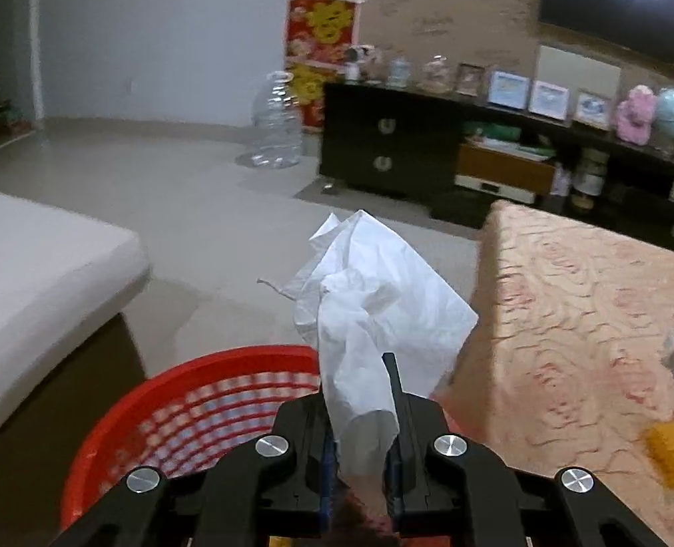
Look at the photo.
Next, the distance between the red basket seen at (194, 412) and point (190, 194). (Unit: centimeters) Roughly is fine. 146 centimetres.
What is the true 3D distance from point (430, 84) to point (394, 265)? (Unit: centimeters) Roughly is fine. 138 centimetres.
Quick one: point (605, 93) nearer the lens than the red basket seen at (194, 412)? No.
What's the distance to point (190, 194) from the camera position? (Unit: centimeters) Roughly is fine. 156 centimetres.
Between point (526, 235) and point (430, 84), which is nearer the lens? Point (526, 235).
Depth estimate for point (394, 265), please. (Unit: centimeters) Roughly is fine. 15 centimetres.
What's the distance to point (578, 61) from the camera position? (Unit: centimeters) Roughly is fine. 132 centimetres.
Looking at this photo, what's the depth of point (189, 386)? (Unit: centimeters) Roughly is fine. 24 centimetres.
